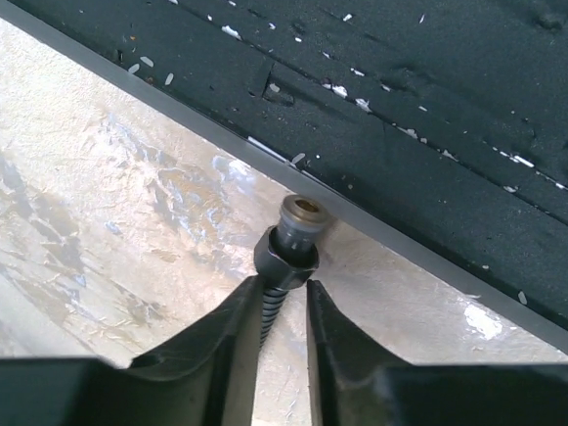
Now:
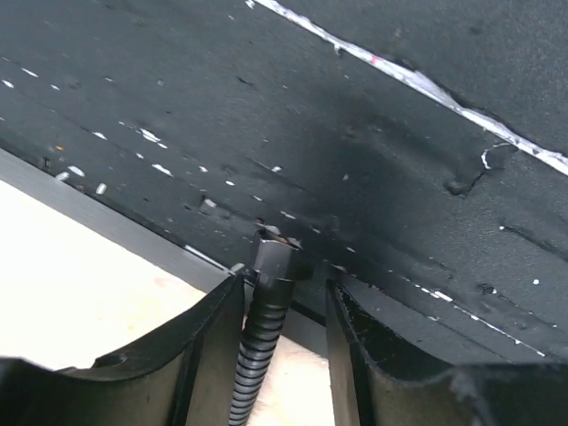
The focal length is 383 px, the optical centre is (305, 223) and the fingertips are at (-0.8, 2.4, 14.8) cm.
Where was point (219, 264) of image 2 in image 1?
[280, 156]
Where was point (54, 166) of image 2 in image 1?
[127, 59]
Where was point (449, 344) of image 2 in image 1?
[527, 221]
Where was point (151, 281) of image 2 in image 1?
[216, 170]
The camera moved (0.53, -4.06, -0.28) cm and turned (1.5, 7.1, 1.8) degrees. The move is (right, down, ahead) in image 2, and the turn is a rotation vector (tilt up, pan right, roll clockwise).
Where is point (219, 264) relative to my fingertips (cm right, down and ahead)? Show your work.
Same point in image 1: (280, 156)
Lens distortion: small
Without the rotation = (280, 156) rotated by (-1.5, -7.1, -1.8) degrees = (230, 167)
Shift in y = 167 − 264 = -97 px
Pixels from centre = 167 − 223 = -56 px
Depth = (focal length × move down − pixels from centre × move ahead) / shift = (383 × (-4.06) − (-56) × (-0.28)) / (-97) = (-1554.98 − 15.68) / (-97) = -1570.66 / (-97) = 16.2 cm
Right of the camera = (x − centre x) × depth / focal length = (219 − 305) × 16.2 / 383 = -3.6 cm
Down from the camera = (y − centre y) × depth / focal length = (264 − 223) × 16.2 / 383 = 1.7 cm
Offset = (right, down, depth) − fingertips = (-3.6, 1.7, 16.2) − (-0.8, 2.4, 14.8) = (-2.8, -0.7, 1.4) cm
Between the fingers? maybe
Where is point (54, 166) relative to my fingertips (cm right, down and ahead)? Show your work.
Same point in image 1: (127, 59)
Lens distortion: small
Without the rotation = (127, 59) rotated by (-1.5, -7.1, -1.8) degrees = (62, 67)
Shift in y = 67 − 166 = -99 px
Pixels from centre = 67 − 223 = -156 px
Depth = (focal length × move down − pixels from centre × move ahead) / shift = (383 × (-4.06) − (-156) × (-0.28)) / (-99) = (-1554.98 − 43.68) / (-99) = -1598.66 / (-99) = 16.1 cm
Right of the camera = (x − centre x) × depth / focal length = (54 − 305) × 16.1 / 383 = -10.6 cm
Down from the camera = (y − centre y) × depth / focal length = (166 − 223) × 16.1 / 383 = -2.4 cm
Offset = (right, down, depth) − fingertips = (-10.6, -2.4, 16.1) − (-0.8, 2.4, 14.8) = (-9.8, -4.8, 1.3) cm
Between the fingers? no
